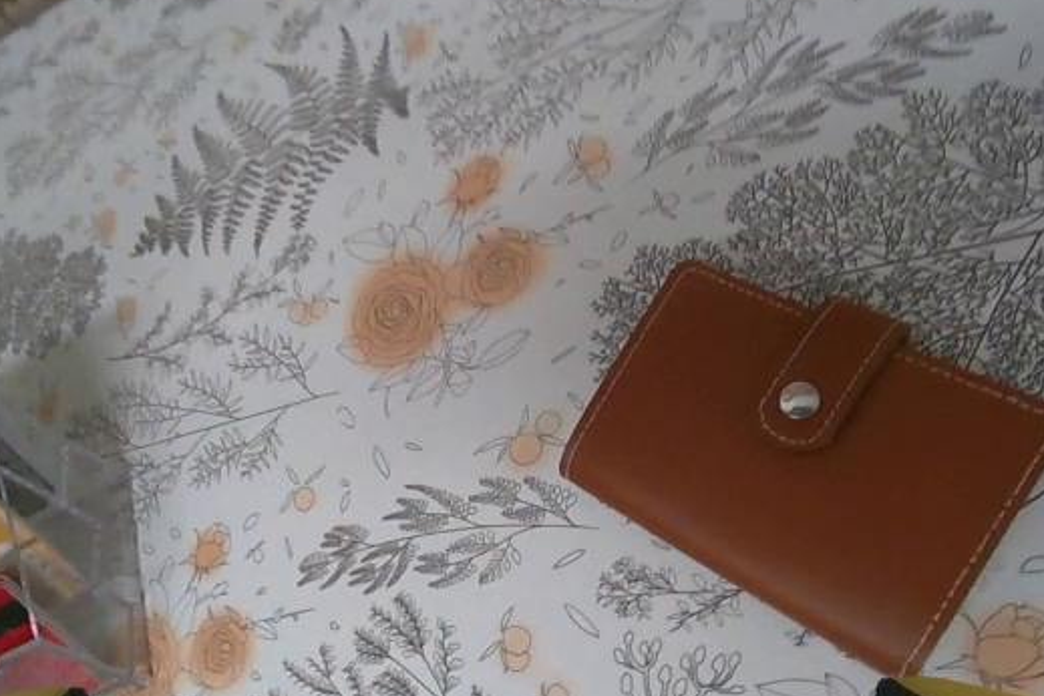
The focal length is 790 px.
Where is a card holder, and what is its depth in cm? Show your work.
Location: (813, 465)
Edge pixels: (631, 333), (991, 554)
Size in the image = √((991 − 631)² + (554 − 333)²) = 422 px
Real size ≈ 10.4 cm
Depth = focal length × real size ÷ size in the image = 790 × 10.4 ÷ 422 = 19.5 cm
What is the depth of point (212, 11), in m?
0.399
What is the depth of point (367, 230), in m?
0.312
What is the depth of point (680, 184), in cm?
25.6
